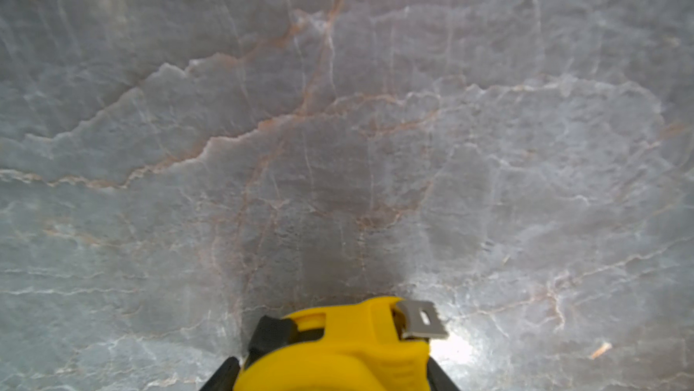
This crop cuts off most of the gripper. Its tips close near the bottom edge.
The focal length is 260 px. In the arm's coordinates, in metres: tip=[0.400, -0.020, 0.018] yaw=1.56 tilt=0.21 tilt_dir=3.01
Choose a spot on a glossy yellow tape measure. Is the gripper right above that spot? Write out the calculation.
Glossy yellow tape measure: at (331, 387)
Spot straight below the gripper: (325, 374)
Error right in the image ≈ 0.001 m
Error up in the image ≈ 0.022 m, after correcting for the viewing angle (in raw pixels, the point is below the landing spot)
Image right, in the arm's axes = (cos(yaw), sin(yaw)) = (cos(1.56), sin(1.56)) = (0.011, 1.000)
Image up, in the arm's axes = (-sin(yaw), cos(yaw)) = (-1.000, 0.011)
Move = error right × image right + error up × image up = 0.001 × (0.011, 1.000) + 0.022 × (-1.000, 0.011) = (-0.022, 0.001) m
Target = tip + move = (0.400, -0.020) + (-0.022, 0.001) = (0.378, -0.019) m
Length of the move = √((-0.022)² + 0.001²) = 0.022 m
Lined up (within 0.02 m)? 0.022 ≥ 0.02, so no
